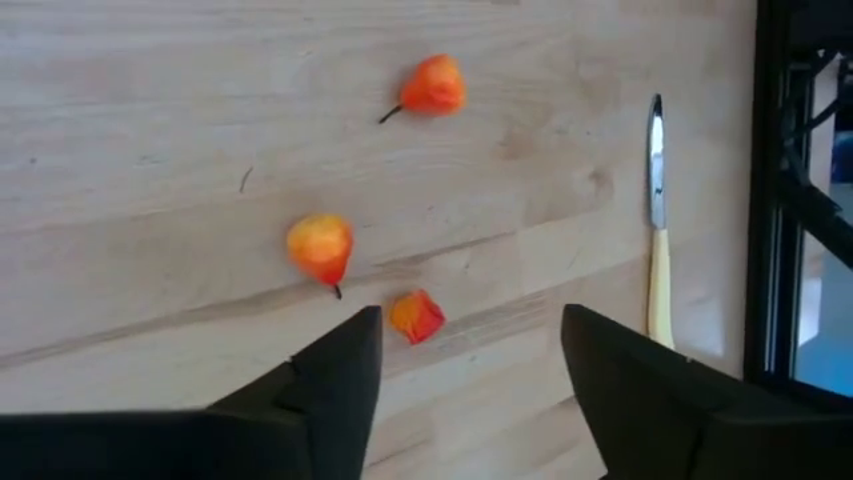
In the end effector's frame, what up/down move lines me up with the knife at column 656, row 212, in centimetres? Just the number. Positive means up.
-4
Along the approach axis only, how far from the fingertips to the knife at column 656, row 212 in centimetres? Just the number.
25
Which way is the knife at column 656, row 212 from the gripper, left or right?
right
